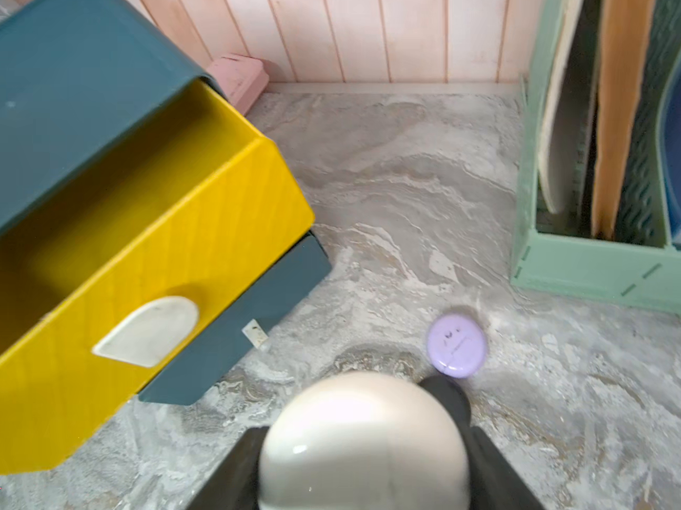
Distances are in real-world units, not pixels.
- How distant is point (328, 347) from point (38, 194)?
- 236 mm
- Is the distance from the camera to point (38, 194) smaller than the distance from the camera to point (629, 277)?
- yes
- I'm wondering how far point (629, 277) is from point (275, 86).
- 488 mm
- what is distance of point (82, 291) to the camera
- 157 mm
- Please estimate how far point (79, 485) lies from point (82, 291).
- 308 mm
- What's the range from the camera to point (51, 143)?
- 199 mm
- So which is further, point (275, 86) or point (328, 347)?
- point (275, 86)
